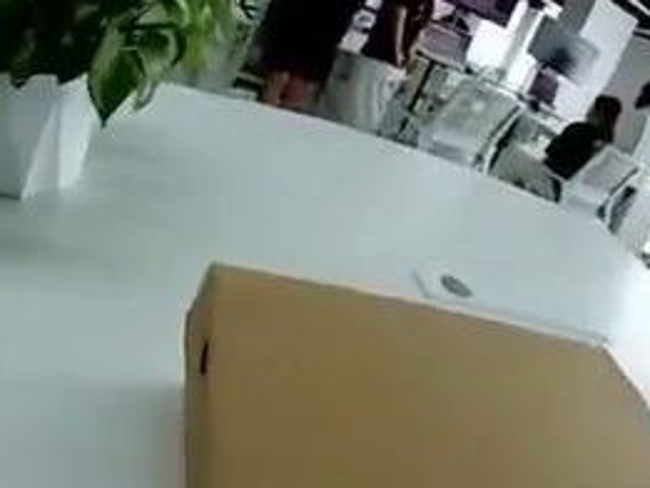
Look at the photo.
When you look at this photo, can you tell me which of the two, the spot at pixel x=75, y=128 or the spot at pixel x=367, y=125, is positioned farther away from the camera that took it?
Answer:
the spot at pixel x=367, y=125
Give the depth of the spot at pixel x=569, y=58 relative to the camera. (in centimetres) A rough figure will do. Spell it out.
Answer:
three hundred seventy-one centimetres
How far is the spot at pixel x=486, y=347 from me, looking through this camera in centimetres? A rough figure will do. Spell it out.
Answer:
twenty-nine centimetres
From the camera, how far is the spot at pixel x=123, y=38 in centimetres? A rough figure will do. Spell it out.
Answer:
thirty-seven centimetres
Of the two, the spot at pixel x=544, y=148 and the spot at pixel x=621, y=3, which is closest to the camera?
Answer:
the spot at pixel x=544, y=148
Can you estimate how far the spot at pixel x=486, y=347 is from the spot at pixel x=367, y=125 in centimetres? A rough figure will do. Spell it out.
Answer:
two hundred seventy-three centimetres
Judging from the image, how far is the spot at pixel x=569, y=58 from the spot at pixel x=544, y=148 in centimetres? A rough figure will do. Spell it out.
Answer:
ninety-five centimetres
